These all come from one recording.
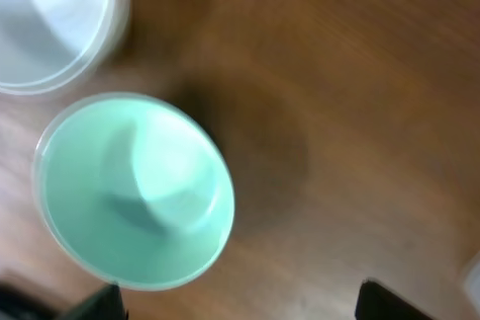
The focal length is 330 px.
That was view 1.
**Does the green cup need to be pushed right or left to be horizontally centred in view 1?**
right

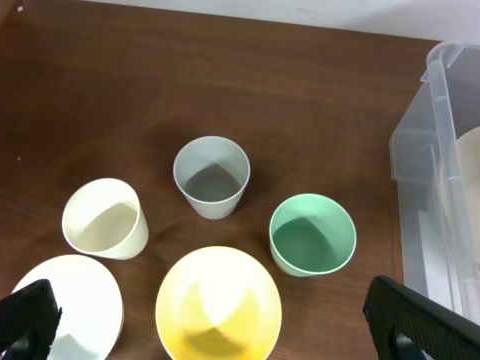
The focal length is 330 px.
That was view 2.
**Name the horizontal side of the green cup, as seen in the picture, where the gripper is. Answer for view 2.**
left

